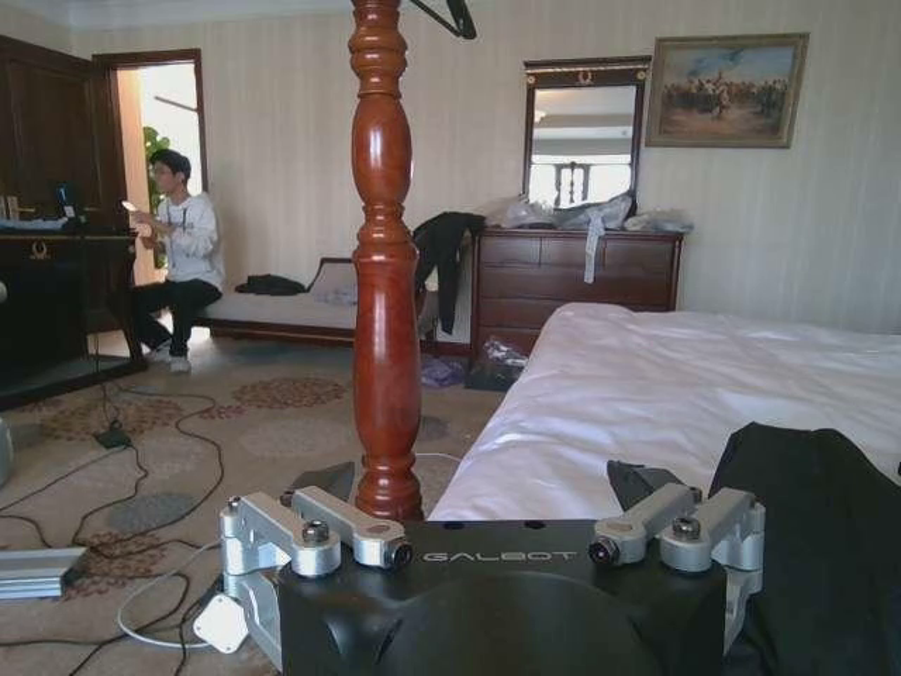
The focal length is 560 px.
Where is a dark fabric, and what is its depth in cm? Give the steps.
Location: (186, 299)
Edge pixels: (175, 281), (178, 355)
Apparent span = sqrt((178 - 175)^2 + (355 - 281)^2) = 74 px
Physical span ≈ 44.1 cm
Depth = focal length * physical span / apparent span = 560 * 44.1 / 74 = 333.7 cm
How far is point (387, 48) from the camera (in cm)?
67.9
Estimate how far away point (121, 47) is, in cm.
406.2
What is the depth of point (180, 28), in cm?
393.3
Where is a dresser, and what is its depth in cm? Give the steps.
Location: (527, 271)
Edge pixels: (473, 293), (676, 298)
Apparent span = sqrt((676 - 473)^2 + (298 - 293)^2) = 203 px
Physical span ≈ 114.3 cm
Depth = focal length * physical span / apparent span = 560 * 114.3 / 203 = 315.3 cm
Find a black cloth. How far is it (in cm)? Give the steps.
Location: (263, 285)
Edge pixels: (238, 285), (303, 285)
Apparent span = 303 - 238 = 65 px
Physical span ≈ 45.6 cm
Depth = focal length * physical span / apparent span = 560 * 45.6 / 65 = 392.9 cm
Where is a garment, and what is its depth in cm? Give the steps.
Location: (192, 247)
Edge pixels: (184, 201), (196, 278)
Apparent span = sqrt((196 - 184)^2 + (278 - 201)^2) = 78 px
Physical span ≈ 46.2 cm
Depth = focal length * physical span / apparent span = 560 * 46.2 / 78 = 331.7 cm
